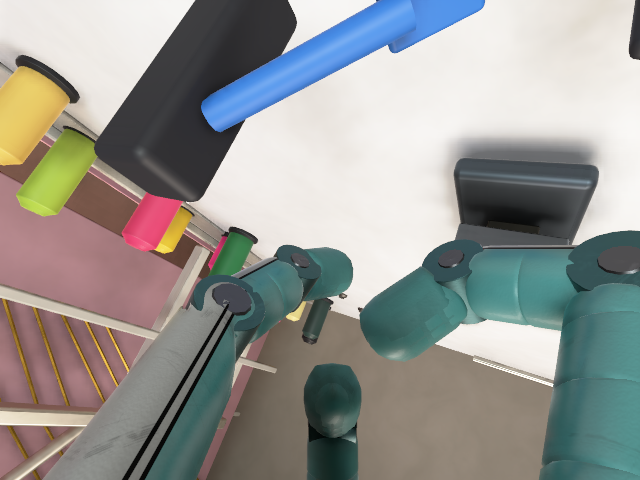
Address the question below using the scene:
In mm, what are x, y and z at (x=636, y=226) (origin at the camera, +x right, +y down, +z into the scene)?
(397, -17, 441)

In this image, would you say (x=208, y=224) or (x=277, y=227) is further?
(x=208, y=224)

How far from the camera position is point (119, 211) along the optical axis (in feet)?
8.42

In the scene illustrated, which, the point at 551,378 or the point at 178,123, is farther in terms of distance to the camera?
the point at 551,378

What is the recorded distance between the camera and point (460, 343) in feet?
5.05

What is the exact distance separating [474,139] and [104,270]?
1.86 meters

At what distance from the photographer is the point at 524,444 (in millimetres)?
2654

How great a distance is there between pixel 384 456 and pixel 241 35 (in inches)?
135.54

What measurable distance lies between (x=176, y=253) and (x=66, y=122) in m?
2.32

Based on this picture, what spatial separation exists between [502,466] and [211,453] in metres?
2.20

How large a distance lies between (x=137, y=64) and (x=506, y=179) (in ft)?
1.77

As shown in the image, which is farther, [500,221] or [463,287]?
[500,221]

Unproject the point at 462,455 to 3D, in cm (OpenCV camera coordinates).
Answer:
(112.4, 169.9, 277.3)

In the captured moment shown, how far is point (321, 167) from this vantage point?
60.5cm

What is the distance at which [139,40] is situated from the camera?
0.48 meters

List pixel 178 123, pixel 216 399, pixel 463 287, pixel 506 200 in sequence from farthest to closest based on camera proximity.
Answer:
1. pixel 506 200
2. pixel 178 123
3. pixel 463 287
4. pixel 216 399

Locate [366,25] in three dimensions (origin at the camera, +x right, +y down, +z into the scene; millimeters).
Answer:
(23, -105, 172)

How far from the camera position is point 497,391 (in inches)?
112.94

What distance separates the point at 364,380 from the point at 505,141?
3.27 meters

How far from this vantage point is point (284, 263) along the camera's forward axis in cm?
11.0

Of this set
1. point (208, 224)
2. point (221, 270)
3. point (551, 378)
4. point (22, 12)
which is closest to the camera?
point (22, 12)

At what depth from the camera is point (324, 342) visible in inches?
143.63

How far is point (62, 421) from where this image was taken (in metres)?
1.30
